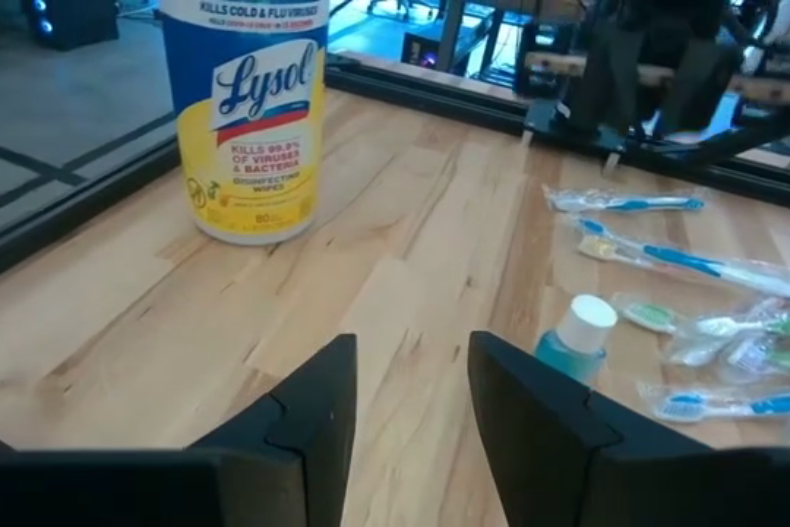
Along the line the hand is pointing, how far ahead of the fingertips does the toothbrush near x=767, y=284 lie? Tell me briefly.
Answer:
Approx. 24.2 cm.
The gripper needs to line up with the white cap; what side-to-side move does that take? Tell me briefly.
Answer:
Looks like 9.5 cm right.
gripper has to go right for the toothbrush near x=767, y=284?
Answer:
yes
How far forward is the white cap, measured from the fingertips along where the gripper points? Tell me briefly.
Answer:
Roughly 11.1 cm.
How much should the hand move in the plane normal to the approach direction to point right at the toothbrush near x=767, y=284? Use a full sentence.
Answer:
It's 29.4 cm right and 8.1 cm down in the gripper's frame.
